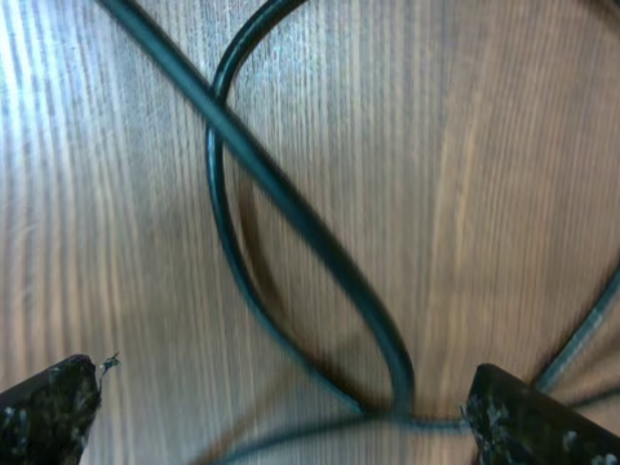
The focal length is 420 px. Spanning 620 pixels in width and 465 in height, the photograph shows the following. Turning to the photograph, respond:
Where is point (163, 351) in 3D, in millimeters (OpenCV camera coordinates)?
(-58, 47, 162)

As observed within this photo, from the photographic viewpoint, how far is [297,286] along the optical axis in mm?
163

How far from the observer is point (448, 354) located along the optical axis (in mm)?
178

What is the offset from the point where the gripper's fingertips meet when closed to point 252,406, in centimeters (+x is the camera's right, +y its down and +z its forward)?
(-1.8, 3.8, 7.7)

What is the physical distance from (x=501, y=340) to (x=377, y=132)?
0.336 ft

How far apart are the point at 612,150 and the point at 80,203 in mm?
204

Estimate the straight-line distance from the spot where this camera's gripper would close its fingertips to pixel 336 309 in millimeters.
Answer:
74

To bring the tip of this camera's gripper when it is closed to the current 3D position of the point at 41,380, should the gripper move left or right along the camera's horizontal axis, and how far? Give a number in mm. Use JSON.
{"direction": "left", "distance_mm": 44}

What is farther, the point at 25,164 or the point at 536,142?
the point at 536,142

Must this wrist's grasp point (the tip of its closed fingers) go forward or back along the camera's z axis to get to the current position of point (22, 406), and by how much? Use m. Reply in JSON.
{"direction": "back", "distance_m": 0.028}

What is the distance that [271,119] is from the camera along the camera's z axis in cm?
14.9

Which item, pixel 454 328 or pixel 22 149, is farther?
pixel 454 328

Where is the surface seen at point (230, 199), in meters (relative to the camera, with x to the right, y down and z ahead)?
(-0.029, -0.012, 0.153)

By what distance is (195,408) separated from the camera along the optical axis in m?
0.169

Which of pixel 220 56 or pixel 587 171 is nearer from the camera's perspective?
pixel 220 56

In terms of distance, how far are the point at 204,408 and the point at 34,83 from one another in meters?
0.137

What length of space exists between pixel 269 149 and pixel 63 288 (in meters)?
0.093

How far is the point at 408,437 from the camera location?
18.4cm

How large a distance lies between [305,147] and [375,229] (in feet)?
0.134

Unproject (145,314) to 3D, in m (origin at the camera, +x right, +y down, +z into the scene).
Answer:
(-0.064, 0.032, 0.158)

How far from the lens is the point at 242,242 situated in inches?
6.18

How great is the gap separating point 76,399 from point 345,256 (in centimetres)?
10.4

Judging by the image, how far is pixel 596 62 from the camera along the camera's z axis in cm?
16.1

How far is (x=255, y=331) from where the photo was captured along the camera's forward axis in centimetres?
16.5

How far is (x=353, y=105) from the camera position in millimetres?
152
